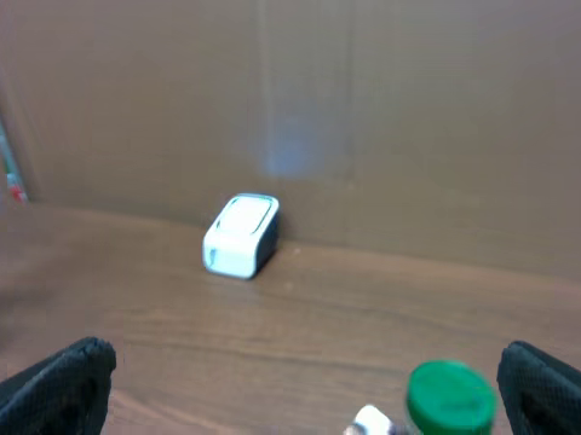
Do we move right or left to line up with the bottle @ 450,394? right
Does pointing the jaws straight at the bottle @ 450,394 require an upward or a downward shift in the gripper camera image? down
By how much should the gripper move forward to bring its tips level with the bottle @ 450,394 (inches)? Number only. 5.8
